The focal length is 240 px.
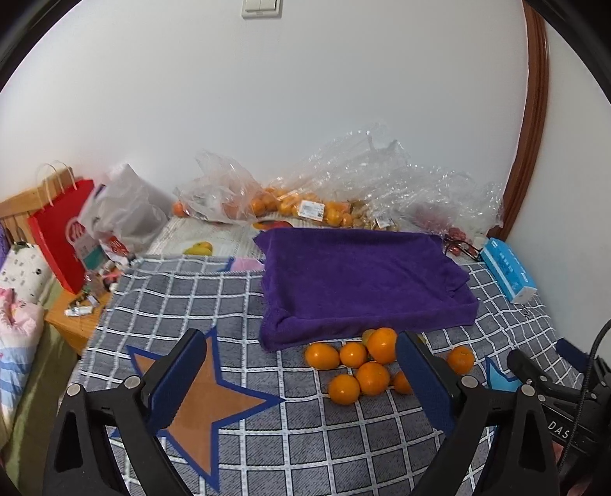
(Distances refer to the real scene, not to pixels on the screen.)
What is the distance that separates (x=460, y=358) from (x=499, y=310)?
0.197m

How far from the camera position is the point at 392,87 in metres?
0.439

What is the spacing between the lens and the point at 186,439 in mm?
159

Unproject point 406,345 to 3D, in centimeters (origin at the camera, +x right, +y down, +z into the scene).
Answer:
(4.6, 4.3, 9.5)

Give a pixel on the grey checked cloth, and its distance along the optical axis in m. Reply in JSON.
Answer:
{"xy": [181, 298], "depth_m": 0.314}

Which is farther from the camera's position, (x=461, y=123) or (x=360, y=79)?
(x=461, y=123)

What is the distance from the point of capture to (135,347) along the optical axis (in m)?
0.228

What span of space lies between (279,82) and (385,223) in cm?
39.3

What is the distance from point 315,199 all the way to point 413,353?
46.0cm

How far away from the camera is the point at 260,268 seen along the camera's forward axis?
1.262 ft

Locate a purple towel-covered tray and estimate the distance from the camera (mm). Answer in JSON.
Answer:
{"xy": [360, 278], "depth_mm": 385}

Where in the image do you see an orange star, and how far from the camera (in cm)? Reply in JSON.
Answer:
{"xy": [196, 407], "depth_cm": 19.1}

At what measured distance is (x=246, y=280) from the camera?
35.5 cm

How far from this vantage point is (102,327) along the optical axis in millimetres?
235

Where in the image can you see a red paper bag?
[60,243]

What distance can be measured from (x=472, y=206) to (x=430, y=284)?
12.71 inches

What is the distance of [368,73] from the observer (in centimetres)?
42.3

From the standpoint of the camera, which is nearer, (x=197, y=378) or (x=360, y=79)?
(x=197, y=378)

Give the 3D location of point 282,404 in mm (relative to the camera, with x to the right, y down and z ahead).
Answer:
(-24, 162, 210)

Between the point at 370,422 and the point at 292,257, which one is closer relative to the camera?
the point at 370,422

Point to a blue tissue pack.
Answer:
(508, 270)

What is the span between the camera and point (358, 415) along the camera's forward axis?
0.206 metres
